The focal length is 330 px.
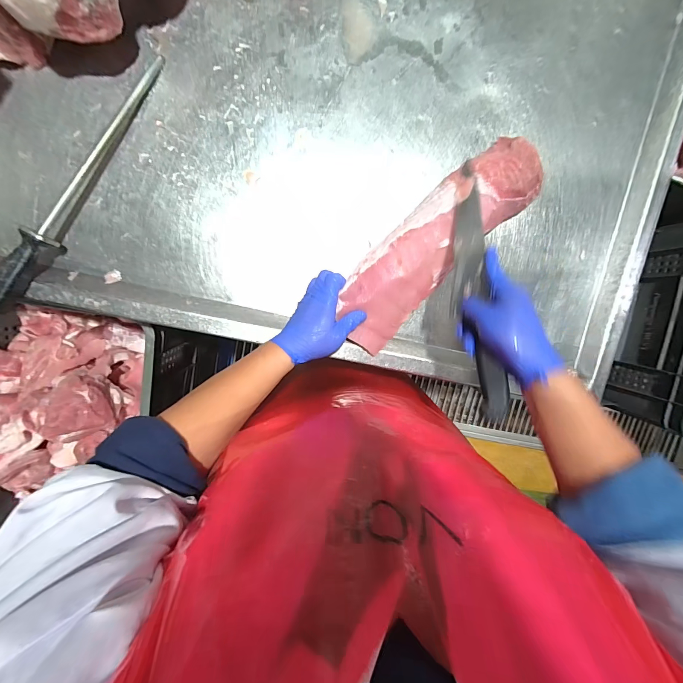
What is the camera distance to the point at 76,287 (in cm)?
47.2

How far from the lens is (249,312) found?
0.512m

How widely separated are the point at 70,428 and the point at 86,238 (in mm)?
313

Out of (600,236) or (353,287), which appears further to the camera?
(600,236)

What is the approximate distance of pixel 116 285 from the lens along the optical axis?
19.07 inches

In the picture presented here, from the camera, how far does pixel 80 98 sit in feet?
1.518

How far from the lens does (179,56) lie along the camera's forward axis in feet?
1.535

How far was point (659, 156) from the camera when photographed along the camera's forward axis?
51.7 cm

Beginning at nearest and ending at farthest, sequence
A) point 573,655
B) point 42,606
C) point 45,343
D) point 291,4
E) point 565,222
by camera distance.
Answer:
point 573,655, point 42,606, point 291,4, point 565,222, point 45,343

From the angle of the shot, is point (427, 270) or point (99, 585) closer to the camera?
point (99, 585)

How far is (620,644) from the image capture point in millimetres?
172

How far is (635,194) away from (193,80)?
0.705m

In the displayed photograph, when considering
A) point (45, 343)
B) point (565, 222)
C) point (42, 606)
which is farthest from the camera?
point (45, 343)

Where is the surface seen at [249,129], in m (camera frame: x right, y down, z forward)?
(-0.137, -0.314, 0.485)

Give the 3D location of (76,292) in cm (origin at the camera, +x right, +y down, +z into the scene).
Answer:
(-37.8, -7.0, 46.8)

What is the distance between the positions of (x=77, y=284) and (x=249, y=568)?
483 millimetres

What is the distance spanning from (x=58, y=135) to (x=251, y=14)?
0.323 m

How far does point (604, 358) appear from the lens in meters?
0.557

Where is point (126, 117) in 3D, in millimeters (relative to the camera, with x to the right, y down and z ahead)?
(-306, -318, 465)

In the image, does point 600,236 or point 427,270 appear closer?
point 427,270

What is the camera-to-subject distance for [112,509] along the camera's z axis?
0.834ft

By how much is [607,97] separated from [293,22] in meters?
0.494

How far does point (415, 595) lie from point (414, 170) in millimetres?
529
